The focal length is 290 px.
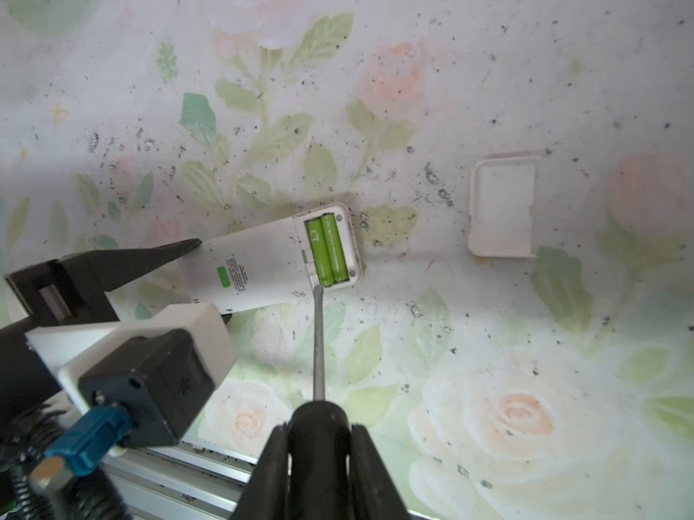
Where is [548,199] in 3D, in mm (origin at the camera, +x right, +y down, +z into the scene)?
(120, -33, 192)

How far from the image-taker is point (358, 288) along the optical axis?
213mm

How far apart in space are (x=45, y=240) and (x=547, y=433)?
46.7 centimetres

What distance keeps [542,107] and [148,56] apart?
314 mm

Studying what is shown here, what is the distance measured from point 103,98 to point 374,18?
25.7 centimetres

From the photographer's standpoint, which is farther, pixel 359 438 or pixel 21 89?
pixel 21 89

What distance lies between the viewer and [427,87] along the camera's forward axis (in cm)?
20.8

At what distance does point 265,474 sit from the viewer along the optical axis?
6.8 centimetres

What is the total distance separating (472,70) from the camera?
203mm

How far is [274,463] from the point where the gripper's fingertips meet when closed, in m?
0.022

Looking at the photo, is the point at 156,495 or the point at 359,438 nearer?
the point at 359,438

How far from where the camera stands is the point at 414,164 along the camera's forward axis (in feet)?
0.681

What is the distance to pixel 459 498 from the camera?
196mm

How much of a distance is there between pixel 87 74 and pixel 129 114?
2.68 inches

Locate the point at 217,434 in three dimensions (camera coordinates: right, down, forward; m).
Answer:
(-0.112, 0.141, 0.234)

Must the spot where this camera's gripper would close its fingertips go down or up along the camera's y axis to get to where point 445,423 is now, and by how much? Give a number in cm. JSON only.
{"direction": "down", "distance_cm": 4.9}

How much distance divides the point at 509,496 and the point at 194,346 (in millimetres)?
215

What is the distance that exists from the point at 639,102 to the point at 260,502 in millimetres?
256

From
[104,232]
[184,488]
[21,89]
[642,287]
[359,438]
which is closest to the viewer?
[359,438]

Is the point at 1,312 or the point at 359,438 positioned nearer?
the point at 359,438

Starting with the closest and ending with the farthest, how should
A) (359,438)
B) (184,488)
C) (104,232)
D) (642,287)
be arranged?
(359,438) < (642,287) < (184,488) < (104,232)

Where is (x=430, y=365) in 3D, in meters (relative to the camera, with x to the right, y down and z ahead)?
(0.056, 0.068, 0.202)

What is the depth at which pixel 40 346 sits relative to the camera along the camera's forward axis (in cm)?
11.7

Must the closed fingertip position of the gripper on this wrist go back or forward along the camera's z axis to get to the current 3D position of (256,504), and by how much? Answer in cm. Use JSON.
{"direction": "back", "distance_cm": 3.1}

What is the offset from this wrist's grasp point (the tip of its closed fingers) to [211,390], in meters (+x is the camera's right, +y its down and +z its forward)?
(-0.044, -0.006, 0.018)

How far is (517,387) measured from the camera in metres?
0.192

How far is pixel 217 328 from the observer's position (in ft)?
0.394
